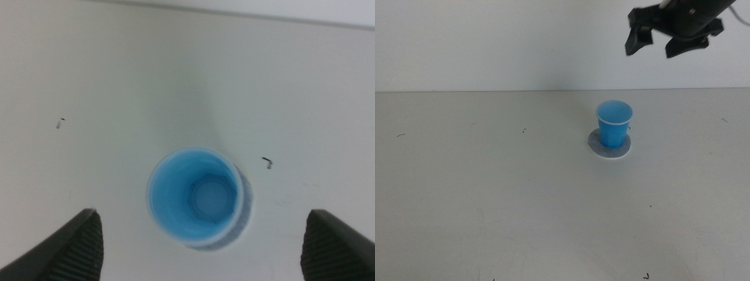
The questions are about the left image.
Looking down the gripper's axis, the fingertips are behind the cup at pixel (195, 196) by 20.0 centimetres.
